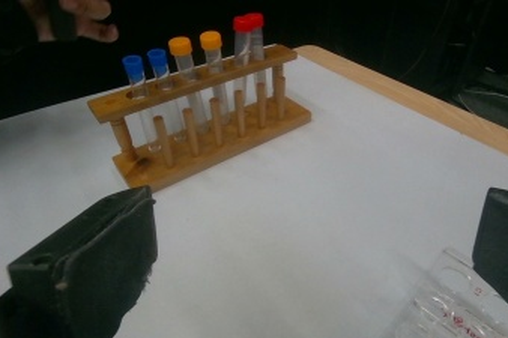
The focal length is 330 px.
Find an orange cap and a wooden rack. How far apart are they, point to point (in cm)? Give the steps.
Orange cap: at (181, 47), depth ≈ 31.7 cm
Wooden rack: at (263, 119), depth ≈ 39.6 cm
Difference across the image ≈ 9.5 cm
Depth difference = 39.6 - 31.7 = 7.9 cm
Distance = √(difference across the image² + depth difference²) = √(9.5² + 7.9²) = 12.4 cm
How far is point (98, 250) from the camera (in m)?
0.06
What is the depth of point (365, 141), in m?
0.41
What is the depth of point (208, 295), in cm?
25.5
